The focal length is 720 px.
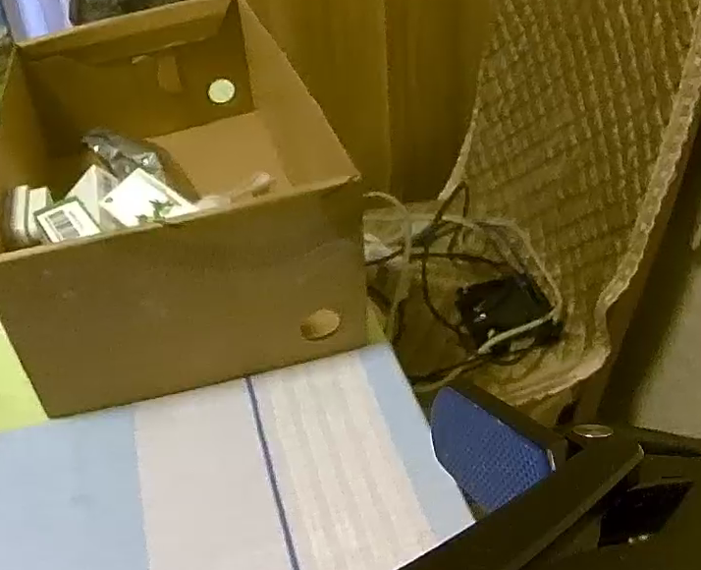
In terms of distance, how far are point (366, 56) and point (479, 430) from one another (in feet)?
3.334

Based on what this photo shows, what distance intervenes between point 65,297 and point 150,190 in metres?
0.120

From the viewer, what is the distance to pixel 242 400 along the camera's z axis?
0.447 meters

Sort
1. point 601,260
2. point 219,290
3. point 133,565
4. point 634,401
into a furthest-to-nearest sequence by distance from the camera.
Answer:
point 634,401 → point 601,260 → point 219,290 → point 133,565

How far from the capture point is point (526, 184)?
996mm

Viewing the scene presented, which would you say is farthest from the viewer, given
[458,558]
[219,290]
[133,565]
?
[219,290]

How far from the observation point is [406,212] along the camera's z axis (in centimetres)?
108.0

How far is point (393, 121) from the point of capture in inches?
45.41

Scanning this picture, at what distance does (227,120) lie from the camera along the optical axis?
2.289 feet

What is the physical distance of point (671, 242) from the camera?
0.870 meters

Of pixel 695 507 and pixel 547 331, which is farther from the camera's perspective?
pixel 547 331

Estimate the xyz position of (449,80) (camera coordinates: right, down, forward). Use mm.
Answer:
(166, -322, 1147)

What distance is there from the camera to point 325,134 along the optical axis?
439 millimetres

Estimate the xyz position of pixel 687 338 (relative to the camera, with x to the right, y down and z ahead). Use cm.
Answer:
(44.1, 7.7, 88.3)

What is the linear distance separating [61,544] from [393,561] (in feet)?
0.587

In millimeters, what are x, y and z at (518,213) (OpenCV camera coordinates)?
(241, -96, 1027)

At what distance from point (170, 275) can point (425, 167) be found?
89.7cm

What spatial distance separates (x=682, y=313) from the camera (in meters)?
0.884

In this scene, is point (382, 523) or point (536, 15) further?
point (536, 15)

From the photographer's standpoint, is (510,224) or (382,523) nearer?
(382,523)

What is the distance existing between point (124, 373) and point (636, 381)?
32.07 inches

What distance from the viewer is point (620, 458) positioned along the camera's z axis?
87mm

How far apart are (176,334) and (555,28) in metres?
0.664
